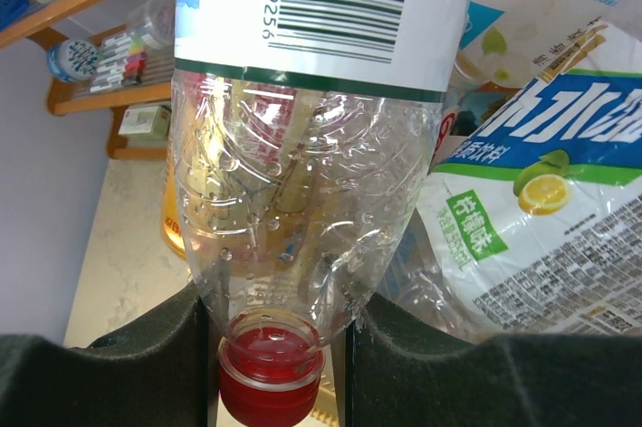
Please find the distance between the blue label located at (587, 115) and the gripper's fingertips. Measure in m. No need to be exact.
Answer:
0.10 metres
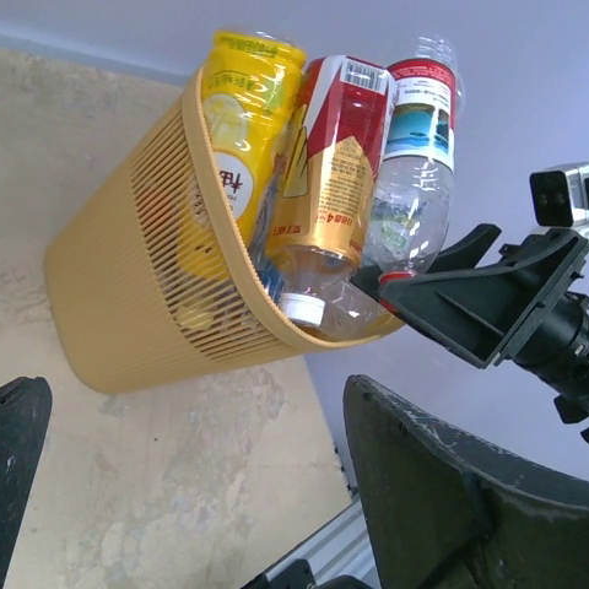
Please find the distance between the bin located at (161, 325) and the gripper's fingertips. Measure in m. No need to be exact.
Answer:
0.29 metres
